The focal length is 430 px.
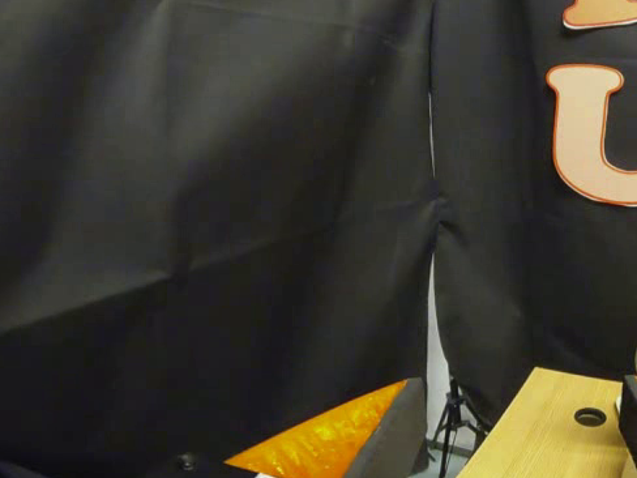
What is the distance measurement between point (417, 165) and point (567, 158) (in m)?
0.305

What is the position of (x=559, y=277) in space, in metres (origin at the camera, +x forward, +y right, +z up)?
(0.730, 0.474, -0.095)

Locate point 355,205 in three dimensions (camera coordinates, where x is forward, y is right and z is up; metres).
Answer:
(0.730, 0.065, 0.065)

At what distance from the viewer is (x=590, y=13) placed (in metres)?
0.528

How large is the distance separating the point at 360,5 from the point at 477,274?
686mm

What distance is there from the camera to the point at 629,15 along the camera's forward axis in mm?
475

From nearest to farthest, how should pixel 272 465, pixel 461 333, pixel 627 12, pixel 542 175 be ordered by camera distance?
pixel 272 465, pixel 627 12, pixel 542 175, pixel 461 333

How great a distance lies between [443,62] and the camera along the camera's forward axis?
762 millimetres

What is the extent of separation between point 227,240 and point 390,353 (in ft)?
1.589

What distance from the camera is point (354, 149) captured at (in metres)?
0.703

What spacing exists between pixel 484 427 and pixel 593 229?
800 millimetres

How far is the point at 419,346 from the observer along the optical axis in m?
0.953

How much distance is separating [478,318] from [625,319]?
0.363 meters

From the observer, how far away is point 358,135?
27.62 inches

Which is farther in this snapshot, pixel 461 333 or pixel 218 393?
pixel 461 333

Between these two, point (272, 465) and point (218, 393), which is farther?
point (218, 393)

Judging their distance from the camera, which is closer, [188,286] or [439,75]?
[188,286]

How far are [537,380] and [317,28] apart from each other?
833mm

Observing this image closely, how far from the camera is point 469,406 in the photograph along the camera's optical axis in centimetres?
106.7

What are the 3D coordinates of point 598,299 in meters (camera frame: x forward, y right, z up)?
(0.658, 0.521, -0.144)

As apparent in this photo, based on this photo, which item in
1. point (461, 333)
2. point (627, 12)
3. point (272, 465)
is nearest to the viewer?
point (272, 465)

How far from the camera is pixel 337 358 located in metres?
0.755

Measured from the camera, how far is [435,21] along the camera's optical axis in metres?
0.747
